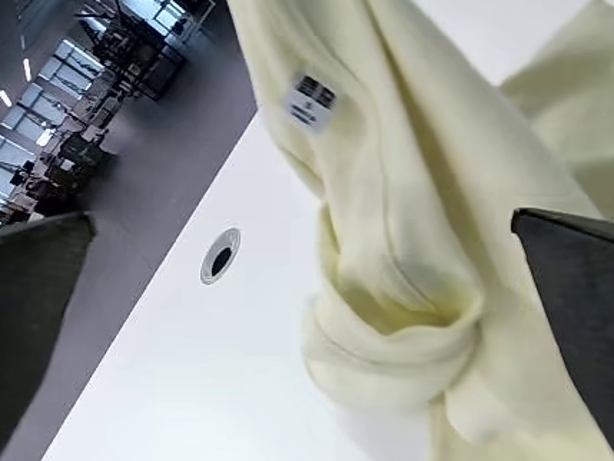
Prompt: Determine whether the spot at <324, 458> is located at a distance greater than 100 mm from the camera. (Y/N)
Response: Y.

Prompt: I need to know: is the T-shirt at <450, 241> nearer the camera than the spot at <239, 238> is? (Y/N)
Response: Y.

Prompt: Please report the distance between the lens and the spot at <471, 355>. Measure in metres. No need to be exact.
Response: 0.15 m.

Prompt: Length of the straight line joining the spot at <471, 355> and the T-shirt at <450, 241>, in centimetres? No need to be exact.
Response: 5 cm.

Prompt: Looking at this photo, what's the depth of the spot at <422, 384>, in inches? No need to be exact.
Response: 6 in.

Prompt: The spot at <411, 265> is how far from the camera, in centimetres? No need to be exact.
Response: 13 cm.

